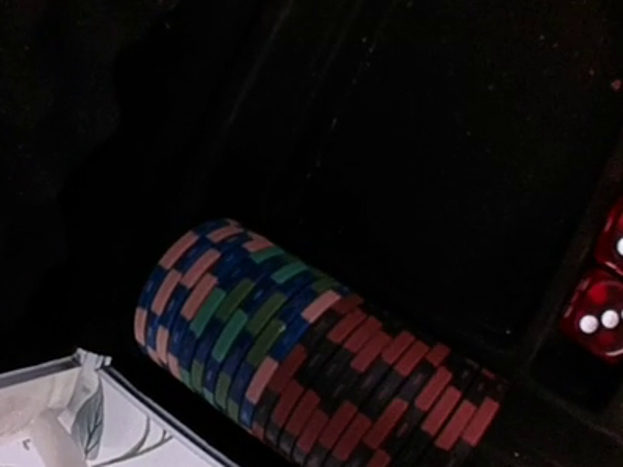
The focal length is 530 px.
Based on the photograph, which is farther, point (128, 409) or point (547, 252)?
point (128, 409)

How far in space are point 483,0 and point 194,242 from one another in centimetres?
9.6

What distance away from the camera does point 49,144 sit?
105 mm

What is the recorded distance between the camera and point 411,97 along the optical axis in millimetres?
132

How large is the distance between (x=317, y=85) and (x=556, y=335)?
3.15 inches

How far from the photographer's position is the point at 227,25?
11.3 centimetres

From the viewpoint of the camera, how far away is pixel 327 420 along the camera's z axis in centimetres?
9.5

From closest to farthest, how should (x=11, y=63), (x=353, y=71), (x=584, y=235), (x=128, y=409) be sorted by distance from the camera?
(x=11, y=63) < (x=584, y=235) < (x=353, y=71) < (x=128, y=409)

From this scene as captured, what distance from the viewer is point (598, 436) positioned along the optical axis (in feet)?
0.33

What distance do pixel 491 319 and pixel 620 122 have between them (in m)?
0.06

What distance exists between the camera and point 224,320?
0.10 m

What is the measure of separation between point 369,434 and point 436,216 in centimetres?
5.8

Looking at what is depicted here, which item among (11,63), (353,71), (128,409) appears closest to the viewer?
(11,63)

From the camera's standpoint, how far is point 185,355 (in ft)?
0.35

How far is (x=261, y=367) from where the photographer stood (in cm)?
10.0

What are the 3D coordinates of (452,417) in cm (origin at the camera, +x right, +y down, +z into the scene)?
(2.6, 3.3, 9.1)

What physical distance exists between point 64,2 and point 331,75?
6.7cm

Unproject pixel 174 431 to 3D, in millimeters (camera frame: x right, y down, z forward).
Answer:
(-34, 49, 122)

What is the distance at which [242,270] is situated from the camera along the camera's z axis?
0.11m

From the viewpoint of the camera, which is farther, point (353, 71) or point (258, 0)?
point (353, 71)

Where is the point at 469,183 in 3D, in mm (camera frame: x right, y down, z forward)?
(38, -12, 126)

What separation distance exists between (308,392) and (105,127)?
0.07m

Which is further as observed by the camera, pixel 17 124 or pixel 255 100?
pixel 255 100
